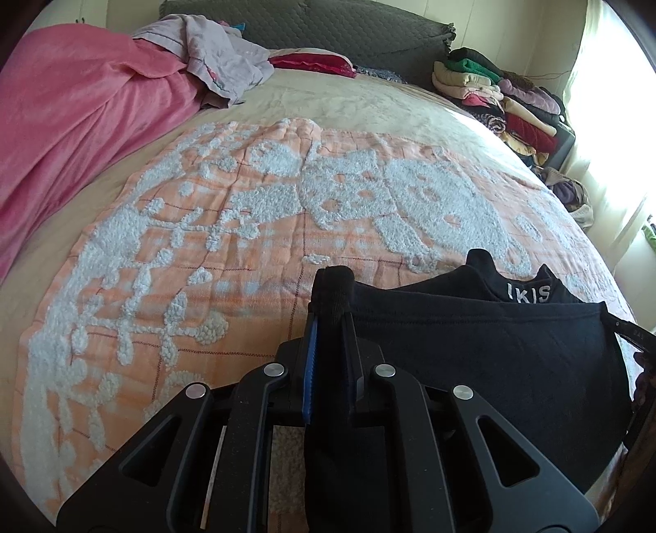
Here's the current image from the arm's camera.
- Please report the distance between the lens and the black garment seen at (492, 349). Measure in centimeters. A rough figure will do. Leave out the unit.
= 13
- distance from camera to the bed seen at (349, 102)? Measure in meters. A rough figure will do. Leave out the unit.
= 0.60
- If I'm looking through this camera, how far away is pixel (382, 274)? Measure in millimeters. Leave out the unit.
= 194
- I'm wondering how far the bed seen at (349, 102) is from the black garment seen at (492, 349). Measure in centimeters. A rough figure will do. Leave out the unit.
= 68
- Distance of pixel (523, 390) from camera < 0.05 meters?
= No
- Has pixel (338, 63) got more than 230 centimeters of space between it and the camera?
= No
